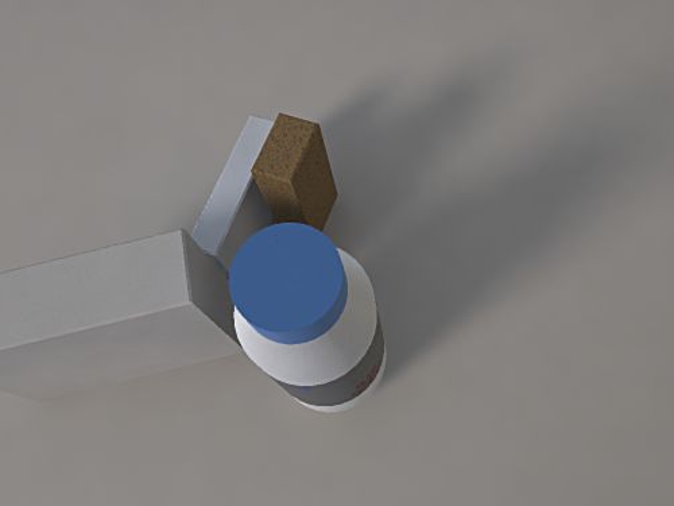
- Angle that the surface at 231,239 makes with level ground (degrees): 89
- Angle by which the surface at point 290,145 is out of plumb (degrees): 90
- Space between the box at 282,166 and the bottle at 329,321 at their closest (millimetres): 26
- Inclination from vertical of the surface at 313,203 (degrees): 0
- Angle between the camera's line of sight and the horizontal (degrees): 68
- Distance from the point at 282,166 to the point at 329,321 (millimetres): 73
